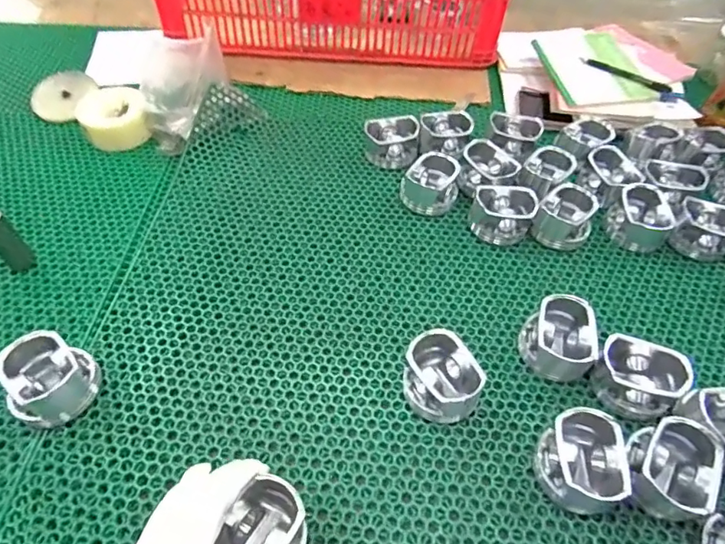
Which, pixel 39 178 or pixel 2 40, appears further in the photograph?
pixel 2 40

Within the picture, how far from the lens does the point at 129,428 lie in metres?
0.448

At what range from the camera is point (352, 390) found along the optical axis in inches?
18.95

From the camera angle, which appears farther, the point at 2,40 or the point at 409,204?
the point at 2,40

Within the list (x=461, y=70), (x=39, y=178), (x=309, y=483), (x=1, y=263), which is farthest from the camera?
(x=461, y=70)

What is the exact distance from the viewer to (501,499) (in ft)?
1.392

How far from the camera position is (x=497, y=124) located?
2.366 feet

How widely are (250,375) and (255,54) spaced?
0.609 metres

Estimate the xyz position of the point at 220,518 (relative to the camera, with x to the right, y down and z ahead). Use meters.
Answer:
(-0.104, 0.180, 0.354)

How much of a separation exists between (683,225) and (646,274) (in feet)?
0.252

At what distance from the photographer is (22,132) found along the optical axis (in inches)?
29.11

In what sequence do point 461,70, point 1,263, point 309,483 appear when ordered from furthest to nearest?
point 461,70
point 1,263
point 309,483

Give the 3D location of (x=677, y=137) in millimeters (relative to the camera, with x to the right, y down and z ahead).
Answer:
(438, -187, 676)

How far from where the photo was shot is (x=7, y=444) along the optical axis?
434 millimetres

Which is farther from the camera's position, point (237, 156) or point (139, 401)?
point (237, 156)

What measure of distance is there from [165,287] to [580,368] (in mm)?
454

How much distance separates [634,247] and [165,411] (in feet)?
1.886

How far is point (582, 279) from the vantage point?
0.578m

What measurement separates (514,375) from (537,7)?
1.008m

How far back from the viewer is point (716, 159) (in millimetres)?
679

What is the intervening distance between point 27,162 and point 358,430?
0.611 meters

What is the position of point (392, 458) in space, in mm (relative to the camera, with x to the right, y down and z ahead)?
(27, 170, 442)

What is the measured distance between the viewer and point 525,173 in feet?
2.104
